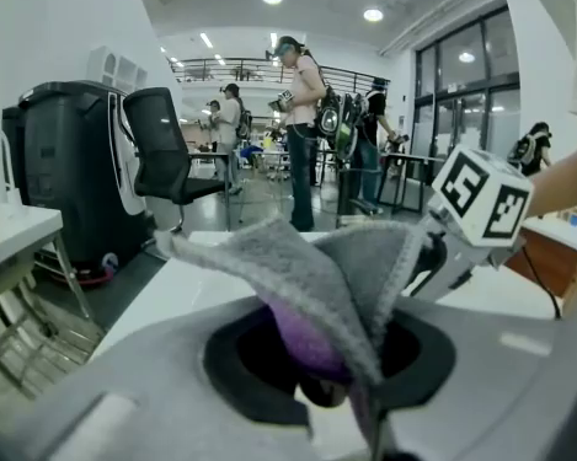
Pixel x=444, y=127 lies at roughly 11 ft from the camera.
The depth of pixel x=229, y=51 is 15 ft.
Pixel x=396, y=98 has a depth from the camera of 15 ft.
The distance separating pixel x=396, y=98 and pixel x=208, y=239 is roughly 23 ft.
Pixel x=325, y=26 sits 12 ft from the camera.
In camera coordinates, pixel x=202, y=97 has a depth of 15 ft.
Relative to the camera, pixel x=425, y=44 sits at a depth of 9 ft.
